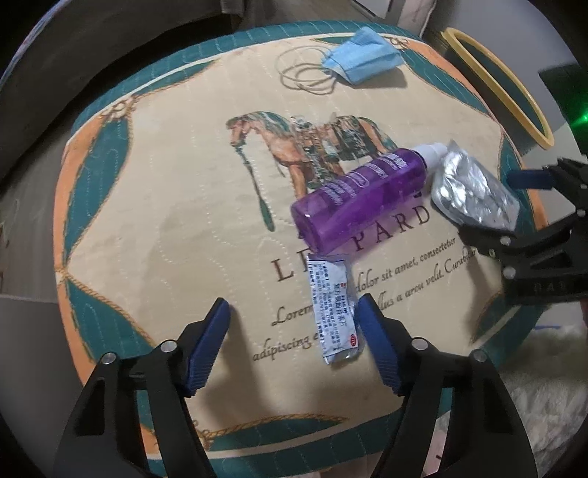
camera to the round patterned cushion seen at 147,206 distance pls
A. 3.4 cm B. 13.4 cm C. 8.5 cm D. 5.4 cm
B. 13.4 cm
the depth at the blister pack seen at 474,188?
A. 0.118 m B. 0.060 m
A. 0.118 m
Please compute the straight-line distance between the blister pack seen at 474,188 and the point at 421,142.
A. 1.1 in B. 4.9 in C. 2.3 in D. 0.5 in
C. 2.3 in
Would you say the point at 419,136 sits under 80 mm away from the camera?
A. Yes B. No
B. No
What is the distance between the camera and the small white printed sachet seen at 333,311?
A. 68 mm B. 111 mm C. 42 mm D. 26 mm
B. 111 mm
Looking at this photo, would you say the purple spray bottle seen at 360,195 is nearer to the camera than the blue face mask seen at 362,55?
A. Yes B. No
A. Yes
